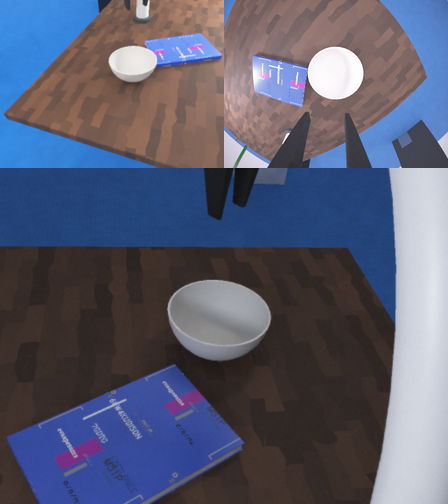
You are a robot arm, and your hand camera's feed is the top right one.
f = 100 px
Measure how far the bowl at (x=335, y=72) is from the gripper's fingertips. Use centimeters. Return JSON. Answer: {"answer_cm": 21.9}
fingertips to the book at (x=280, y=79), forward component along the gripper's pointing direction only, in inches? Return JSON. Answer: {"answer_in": 8.1}
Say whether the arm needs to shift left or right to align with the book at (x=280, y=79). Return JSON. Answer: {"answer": "left"}
